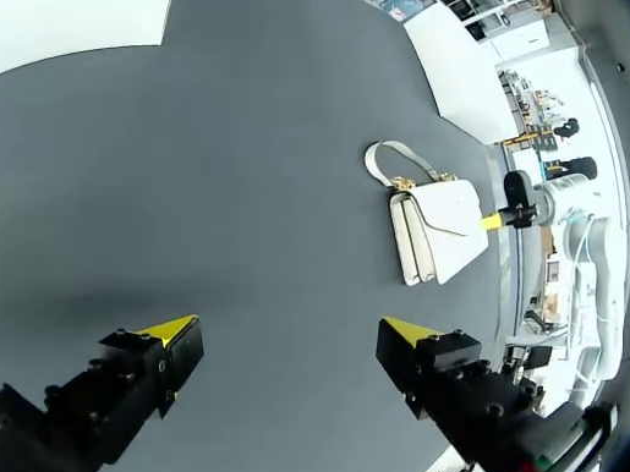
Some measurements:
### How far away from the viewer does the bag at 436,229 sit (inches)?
approximately 13.3 in

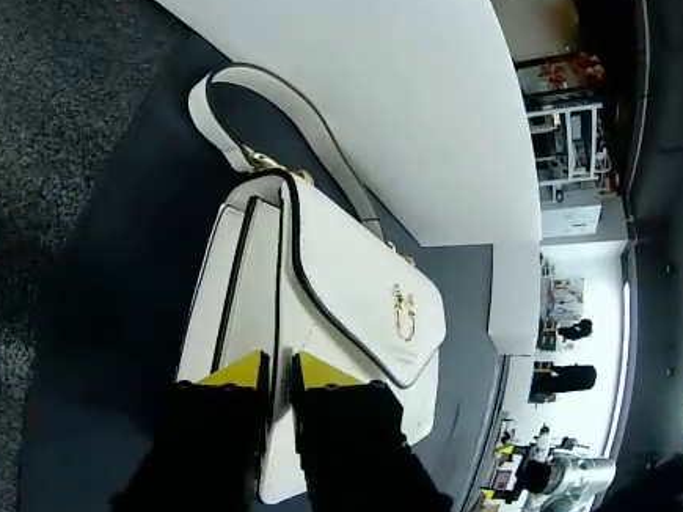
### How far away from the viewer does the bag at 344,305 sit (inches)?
approximately 5.4 in

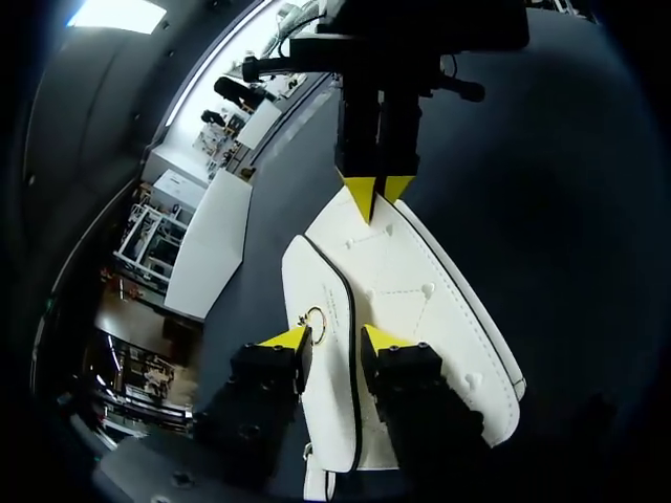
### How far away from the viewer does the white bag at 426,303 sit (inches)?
approximately 4.0 in

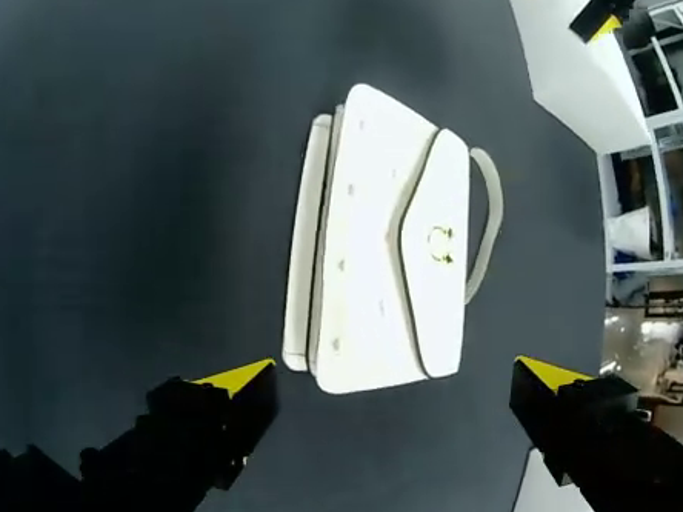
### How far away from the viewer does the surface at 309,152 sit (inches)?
approximately 9.6 in

